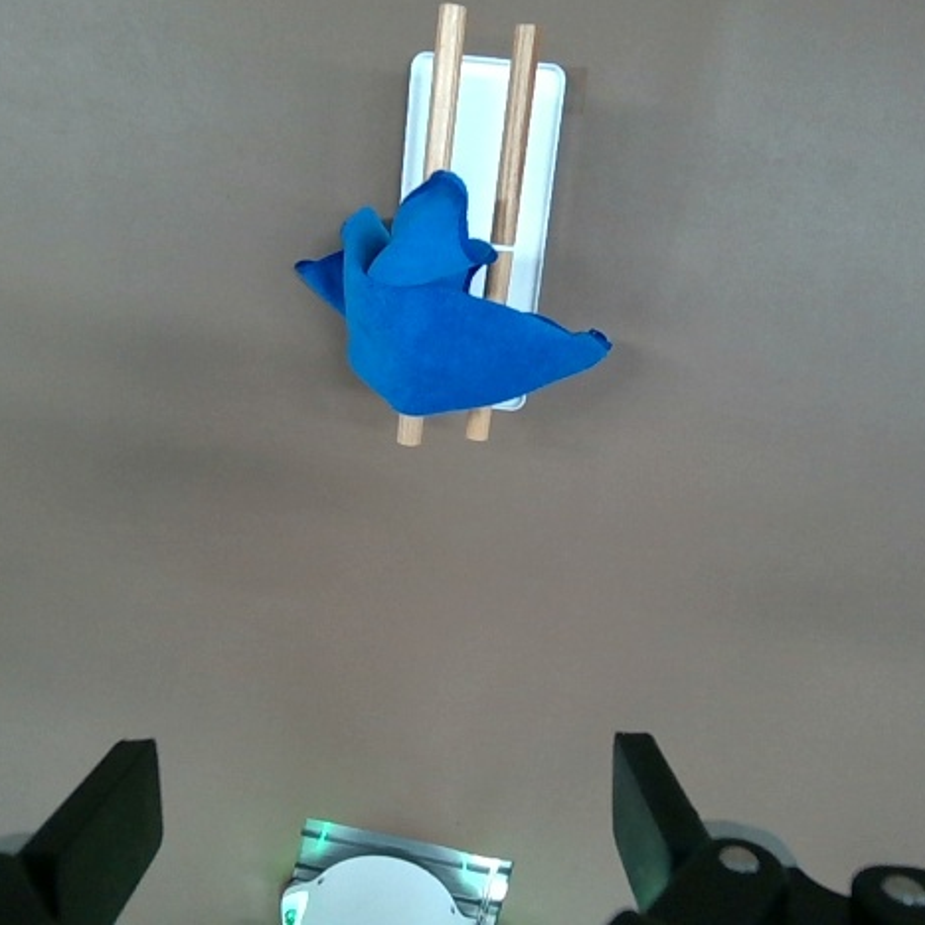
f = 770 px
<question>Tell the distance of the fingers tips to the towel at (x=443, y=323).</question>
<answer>304mm.</answer>
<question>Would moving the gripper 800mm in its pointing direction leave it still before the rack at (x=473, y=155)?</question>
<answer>No.</answer>
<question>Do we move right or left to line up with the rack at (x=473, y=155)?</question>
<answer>Right.</answer>
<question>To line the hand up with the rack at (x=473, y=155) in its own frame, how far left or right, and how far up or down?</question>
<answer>Right: 32mm, up: 232mm.</answer>
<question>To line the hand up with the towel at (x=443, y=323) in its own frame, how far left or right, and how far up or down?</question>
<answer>Right: 13mm, up: 115mm.</answer>
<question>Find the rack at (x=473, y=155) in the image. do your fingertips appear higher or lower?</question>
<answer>Lower.</answer>
